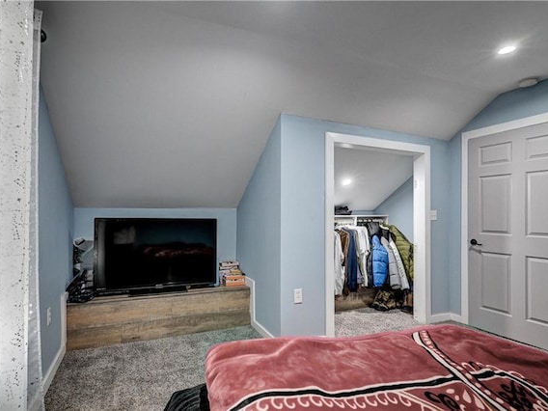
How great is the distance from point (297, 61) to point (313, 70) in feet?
0.57

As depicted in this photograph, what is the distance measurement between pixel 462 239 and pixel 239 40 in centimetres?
314

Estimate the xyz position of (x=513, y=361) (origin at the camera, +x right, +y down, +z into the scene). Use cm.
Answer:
(90, 59, 111)

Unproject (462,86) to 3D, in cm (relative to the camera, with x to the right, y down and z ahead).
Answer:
(178, -113, 276)

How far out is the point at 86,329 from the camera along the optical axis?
247cm

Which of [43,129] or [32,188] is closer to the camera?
[32,188]

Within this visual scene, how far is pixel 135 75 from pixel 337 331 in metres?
2.88

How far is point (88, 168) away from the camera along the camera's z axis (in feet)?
8.32

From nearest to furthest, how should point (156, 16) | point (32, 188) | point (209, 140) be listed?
point (32, 188)
point (156, 16)
point (209, 140)

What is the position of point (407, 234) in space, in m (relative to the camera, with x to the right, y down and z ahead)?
(2.14, 0.47, 4.66)

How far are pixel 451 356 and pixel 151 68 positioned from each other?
233 centimetres

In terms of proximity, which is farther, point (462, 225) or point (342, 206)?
point (342, 206)

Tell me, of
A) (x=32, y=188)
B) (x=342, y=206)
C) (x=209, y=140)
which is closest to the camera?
(x=32, y=188)

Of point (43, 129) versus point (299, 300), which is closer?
point (43, 129)

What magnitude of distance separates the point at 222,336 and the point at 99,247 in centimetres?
149

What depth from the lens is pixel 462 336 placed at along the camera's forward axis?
1291 mm

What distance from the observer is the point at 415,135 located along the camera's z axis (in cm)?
327

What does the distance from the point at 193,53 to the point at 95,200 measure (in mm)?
1856

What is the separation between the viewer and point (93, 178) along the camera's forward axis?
2.64 m

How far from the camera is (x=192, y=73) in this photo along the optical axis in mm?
2074

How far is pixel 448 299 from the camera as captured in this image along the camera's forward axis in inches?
135

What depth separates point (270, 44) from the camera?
1959 millimetres

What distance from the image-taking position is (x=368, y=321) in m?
3.25
